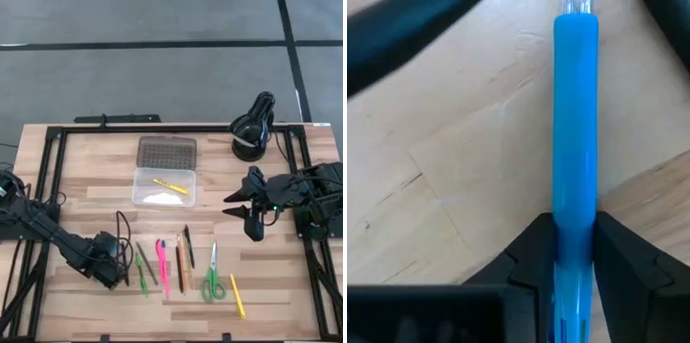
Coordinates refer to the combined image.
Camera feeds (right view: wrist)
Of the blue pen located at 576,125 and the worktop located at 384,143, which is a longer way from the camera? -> worktop
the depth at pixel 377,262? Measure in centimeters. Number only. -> 12.3
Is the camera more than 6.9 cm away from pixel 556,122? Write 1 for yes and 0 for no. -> 1
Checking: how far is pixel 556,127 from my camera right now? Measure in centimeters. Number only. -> 9.2
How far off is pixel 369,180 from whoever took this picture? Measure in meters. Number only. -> 0.115
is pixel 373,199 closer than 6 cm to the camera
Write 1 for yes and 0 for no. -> 0
